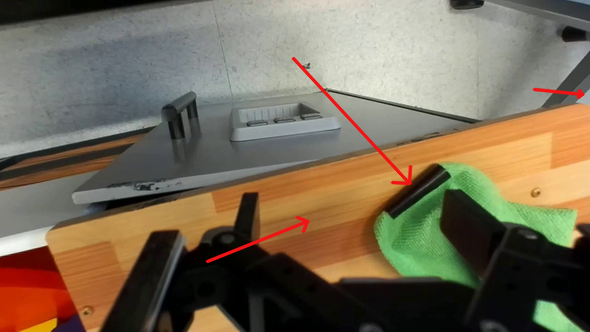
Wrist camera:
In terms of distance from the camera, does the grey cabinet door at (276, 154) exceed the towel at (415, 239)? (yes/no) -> yes
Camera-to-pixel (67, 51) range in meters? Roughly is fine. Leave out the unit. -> 0.74
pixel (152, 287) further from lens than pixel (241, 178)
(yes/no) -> no
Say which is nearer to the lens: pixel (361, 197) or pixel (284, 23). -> pixel (361, 197)
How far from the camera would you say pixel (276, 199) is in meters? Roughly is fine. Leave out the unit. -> 0.24
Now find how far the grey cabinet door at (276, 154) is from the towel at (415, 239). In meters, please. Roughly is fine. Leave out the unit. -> 0.13
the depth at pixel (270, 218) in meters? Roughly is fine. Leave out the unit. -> 0.24
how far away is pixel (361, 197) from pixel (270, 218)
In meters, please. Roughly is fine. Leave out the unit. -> 0.07
